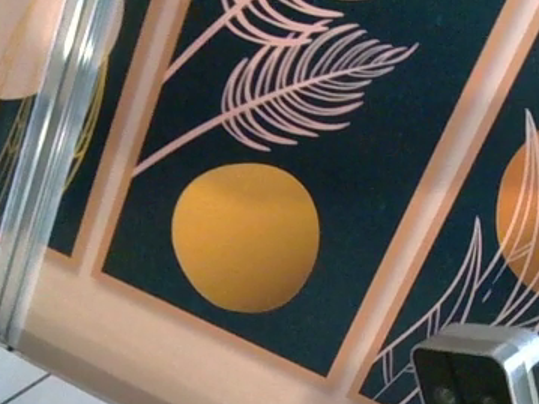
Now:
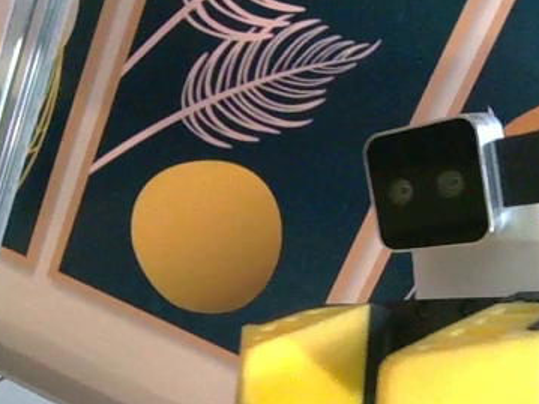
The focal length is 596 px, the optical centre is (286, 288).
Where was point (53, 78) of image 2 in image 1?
[98, 85]
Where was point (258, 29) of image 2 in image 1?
[297, 34]
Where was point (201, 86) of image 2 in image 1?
[241, 91]
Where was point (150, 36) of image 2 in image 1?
[192, 43]
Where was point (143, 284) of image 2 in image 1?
[183, 284]
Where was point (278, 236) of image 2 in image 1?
[315, 238]
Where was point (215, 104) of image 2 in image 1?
[254, 108]
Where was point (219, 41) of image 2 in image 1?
[259, 46]
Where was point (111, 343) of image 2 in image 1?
[152, 341]
